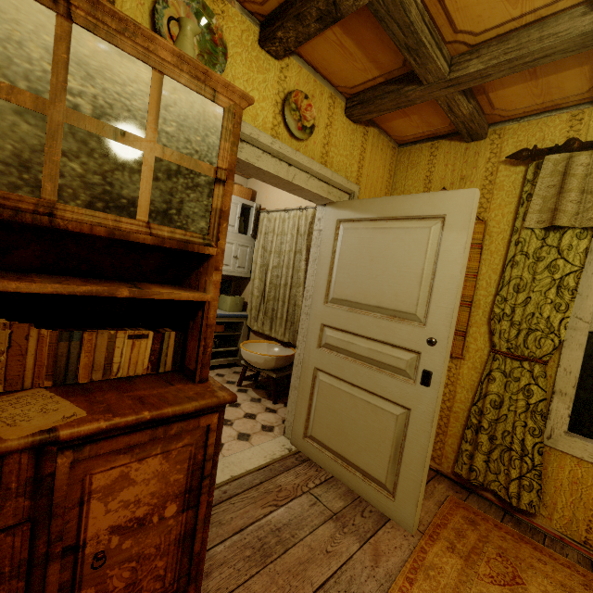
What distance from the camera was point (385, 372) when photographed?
200 centimetres

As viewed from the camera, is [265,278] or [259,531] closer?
[259,531]

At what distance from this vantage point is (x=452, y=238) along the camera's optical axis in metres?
1.74

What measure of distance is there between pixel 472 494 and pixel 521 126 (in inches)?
113

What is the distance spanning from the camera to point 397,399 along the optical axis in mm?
1923

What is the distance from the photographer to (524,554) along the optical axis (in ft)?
5.93

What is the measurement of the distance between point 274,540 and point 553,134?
322cm

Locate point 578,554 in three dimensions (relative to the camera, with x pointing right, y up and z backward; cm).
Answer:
(180, -164, -189)

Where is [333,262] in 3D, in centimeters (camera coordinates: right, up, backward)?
(29, 27, -239)

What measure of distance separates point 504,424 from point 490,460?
0.30 metres

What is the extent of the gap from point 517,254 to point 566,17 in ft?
4.20

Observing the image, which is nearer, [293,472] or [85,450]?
[85,450]

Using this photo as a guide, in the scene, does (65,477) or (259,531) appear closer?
(65,477)

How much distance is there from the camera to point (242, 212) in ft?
15.4

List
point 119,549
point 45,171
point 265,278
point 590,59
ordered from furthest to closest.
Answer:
point 265,278
point 590,59
point 119,549
point 45,171

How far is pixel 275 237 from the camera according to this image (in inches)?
160

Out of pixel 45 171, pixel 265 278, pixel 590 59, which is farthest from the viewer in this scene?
pixel 265 278

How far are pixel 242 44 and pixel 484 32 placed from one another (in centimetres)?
132

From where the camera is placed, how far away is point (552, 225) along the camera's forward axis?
6.59 ft

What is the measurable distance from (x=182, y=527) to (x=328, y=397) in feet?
4.38

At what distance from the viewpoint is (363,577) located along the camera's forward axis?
5.03 feet

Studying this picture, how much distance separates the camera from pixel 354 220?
226cm

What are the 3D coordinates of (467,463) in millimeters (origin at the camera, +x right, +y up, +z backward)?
(1310, -1281, -2271)
